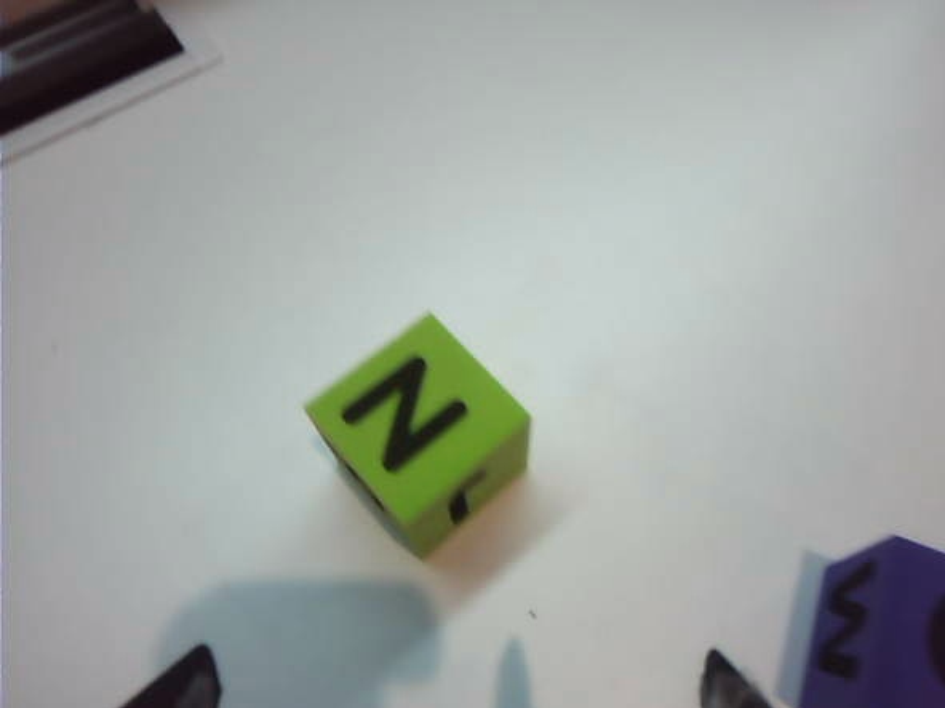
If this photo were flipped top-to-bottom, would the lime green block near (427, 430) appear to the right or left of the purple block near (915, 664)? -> left
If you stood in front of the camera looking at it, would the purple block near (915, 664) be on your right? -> no
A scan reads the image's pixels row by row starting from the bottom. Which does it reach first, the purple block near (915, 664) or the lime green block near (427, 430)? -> the purple block
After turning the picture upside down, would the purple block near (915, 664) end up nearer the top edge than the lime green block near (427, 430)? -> yes
